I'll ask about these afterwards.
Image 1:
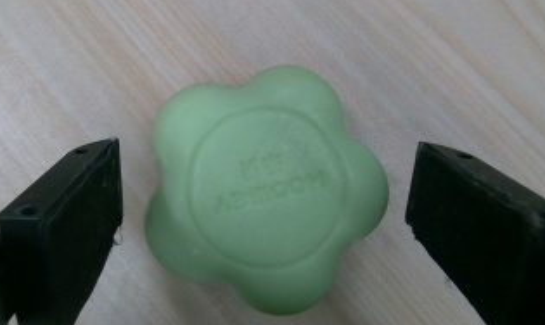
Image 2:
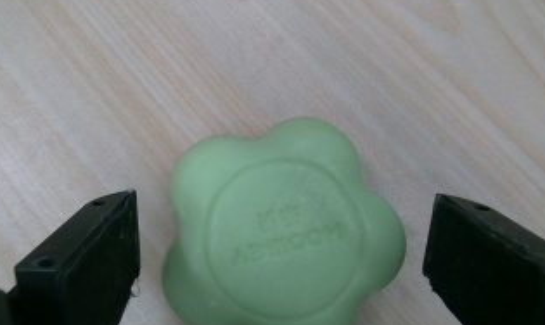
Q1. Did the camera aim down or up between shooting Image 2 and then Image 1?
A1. down

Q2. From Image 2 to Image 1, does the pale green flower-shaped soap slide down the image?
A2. no

